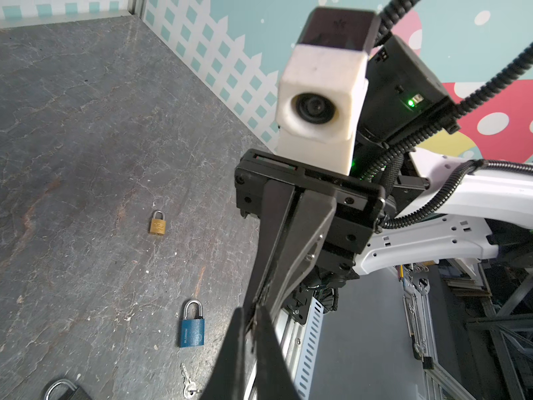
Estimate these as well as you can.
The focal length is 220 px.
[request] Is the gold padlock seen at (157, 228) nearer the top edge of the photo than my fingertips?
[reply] yes
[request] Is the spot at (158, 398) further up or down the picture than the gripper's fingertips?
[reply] down
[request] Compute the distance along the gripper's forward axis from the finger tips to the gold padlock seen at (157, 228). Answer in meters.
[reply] roughly 0.261 meters
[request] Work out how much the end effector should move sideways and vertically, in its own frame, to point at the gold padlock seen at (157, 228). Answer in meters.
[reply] left by 0.156 meters, then down by 0.137 meters
